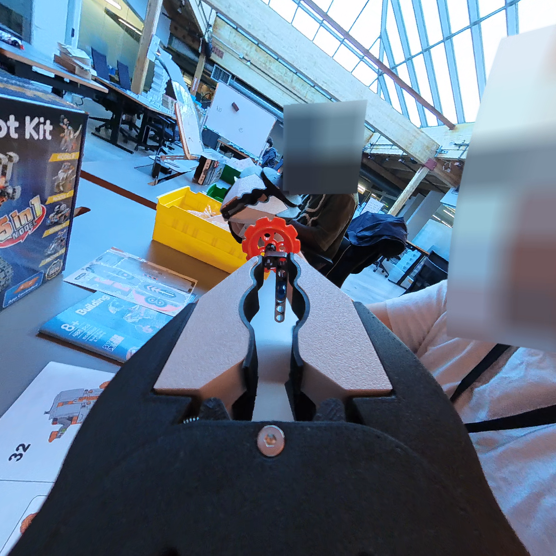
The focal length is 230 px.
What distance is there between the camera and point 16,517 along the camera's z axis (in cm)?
15.8

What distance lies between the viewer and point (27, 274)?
0.889 feet

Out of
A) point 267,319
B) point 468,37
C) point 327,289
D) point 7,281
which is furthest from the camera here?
point 468,37

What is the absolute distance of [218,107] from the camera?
3319 millimetres

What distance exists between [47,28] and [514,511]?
752.2 cm

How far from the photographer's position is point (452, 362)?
366 millimetres

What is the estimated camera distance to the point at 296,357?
0.073 meters

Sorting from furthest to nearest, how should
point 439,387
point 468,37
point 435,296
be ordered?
point 468,37, point 435,296, point 439,387

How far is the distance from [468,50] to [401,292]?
5120 mm

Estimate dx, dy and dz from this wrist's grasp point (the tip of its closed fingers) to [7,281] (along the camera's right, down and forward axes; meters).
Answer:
(-0.285, 0.018, 0.094)

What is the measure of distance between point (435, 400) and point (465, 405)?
1.264 feet

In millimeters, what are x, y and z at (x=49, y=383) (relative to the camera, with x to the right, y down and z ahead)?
(-225, 104, 229)

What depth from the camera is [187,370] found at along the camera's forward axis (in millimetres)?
69

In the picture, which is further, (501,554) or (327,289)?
(327,289)

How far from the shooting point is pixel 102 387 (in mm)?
248

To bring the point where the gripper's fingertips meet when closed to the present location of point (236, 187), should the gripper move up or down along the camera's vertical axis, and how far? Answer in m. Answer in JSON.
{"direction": "up", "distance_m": 0.090}

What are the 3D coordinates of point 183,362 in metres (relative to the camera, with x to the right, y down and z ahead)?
(-0.029, 0.026, 0.072)

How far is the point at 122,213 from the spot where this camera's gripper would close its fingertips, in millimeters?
587

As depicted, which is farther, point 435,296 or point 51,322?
point 435,296

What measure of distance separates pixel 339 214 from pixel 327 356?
44.32 inches

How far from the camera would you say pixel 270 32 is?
15.901ft

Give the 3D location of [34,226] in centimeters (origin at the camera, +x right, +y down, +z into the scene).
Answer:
(-26.0, -5.5, 24.9)

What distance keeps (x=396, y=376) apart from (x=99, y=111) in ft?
21.106

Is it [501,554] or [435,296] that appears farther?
[435,296]

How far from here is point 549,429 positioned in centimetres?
25.9

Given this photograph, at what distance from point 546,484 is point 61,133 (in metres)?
0.611

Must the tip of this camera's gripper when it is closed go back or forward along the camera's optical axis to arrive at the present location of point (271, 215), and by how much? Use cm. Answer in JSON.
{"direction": "forward", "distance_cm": 12.7}
